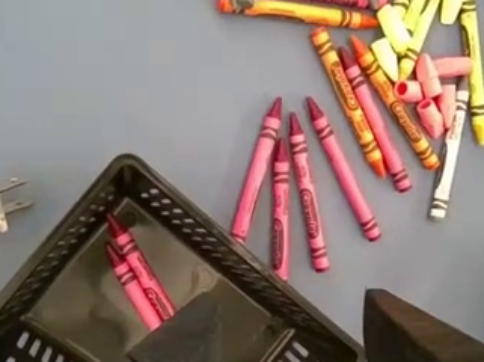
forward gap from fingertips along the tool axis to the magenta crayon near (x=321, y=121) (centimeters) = 18
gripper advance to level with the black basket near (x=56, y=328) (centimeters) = 12
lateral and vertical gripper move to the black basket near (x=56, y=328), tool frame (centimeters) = left: 11, down: 8
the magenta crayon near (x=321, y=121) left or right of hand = right
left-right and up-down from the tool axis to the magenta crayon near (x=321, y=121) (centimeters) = right: 3, up: 2
